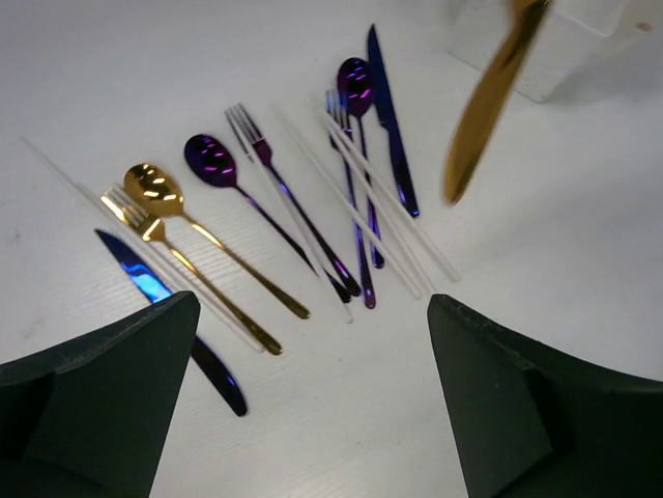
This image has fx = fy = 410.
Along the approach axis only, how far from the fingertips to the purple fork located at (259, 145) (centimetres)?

About 25 cm

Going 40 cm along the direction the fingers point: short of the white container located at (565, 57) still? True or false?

False

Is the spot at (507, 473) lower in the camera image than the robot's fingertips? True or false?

True

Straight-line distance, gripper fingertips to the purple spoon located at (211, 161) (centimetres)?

About 26 cm

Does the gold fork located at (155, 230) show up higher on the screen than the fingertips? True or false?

True

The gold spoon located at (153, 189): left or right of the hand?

Left

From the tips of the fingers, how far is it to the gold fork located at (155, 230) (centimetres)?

About 27 cm

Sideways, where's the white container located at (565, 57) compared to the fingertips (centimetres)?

22 cm to the right

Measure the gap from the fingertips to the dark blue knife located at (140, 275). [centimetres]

About 27 cm

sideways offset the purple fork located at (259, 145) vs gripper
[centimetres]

6 cm to the left

